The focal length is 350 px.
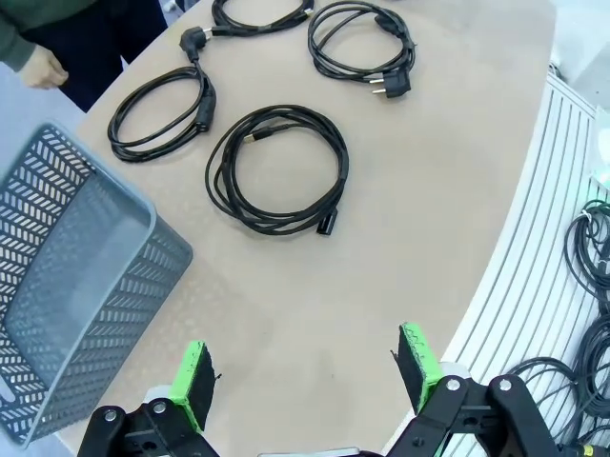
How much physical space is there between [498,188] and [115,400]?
0.55 metres

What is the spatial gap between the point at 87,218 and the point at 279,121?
0.28m

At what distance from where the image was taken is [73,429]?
32.4 cm

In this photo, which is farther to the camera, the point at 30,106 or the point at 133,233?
the point at 30,106

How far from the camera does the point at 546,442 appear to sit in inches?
2.37

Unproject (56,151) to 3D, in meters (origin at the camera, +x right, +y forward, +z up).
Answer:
(-0.301, 0.334, 0.099)

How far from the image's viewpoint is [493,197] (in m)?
0.40

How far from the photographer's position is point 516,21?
0.48m

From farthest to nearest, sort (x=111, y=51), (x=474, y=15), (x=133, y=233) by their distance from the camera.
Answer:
(x=111, y=51)
(x=474, y=15)
(x=133, y=233)

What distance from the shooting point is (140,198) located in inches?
10.43

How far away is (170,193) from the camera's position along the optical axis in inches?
15.86

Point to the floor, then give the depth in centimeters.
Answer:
(536, 271), 51.7 centimeters

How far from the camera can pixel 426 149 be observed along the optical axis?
41.2 centimetres

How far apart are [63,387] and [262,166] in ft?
1.08

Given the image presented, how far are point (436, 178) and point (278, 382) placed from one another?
302 mm

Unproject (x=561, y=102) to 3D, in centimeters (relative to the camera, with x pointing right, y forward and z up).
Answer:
(59.7, 60.2, 30.4)

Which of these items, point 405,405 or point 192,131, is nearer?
point 405,405

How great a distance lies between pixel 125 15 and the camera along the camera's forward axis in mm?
628
